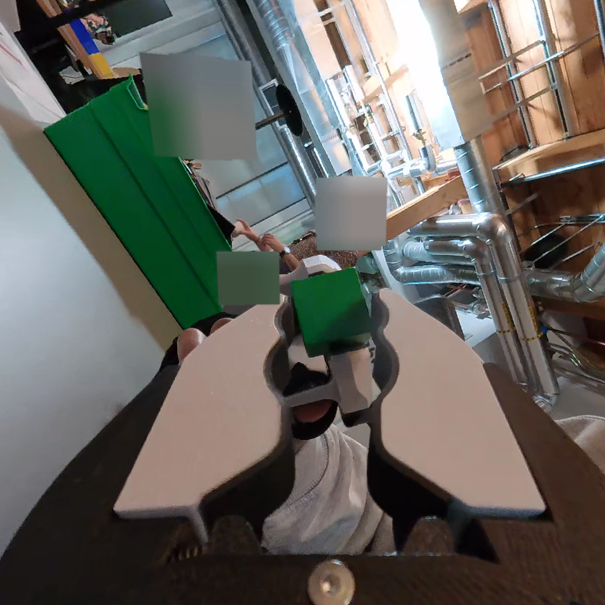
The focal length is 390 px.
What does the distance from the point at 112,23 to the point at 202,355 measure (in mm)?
6432

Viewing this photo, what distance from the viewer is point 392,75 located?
400.8 centimetres

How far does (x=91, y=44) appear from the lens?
3.87 metres

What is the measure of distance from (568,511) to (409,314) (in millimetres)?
61

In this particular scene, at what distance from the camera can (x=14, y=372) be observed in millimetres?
155

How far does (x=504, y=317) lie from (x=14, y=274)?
327.6cm

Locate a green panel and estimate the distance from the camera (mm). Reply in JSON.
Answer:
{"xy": [135, 199], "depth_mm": 450}

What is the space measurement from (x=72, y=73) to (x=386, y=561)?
4.62 m

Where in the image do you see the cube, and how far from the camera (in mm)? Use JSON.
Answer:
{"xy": [328, 317], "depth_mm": 133}

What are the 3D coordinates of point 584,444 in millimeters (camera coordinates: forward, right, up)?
(331, 266, -134)

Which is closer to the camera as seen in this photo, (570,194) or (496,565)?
(496,565)

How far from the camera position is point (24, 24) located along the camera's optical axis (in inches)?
129.98

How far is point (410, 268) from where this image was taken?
14.153ft

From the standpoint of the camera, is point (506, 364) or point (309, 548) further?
point (506, 364)

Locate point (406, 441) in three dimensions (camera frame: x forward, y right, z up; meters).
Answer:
(0.071, 0.020, -0.027)

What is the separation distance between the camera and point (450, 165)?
318.9cm

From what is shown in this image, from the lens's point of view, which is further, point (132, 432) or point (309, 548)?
point (309, 548)

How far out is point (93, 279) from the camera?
0.30m

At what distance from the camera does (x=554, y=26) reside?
2.54 metres
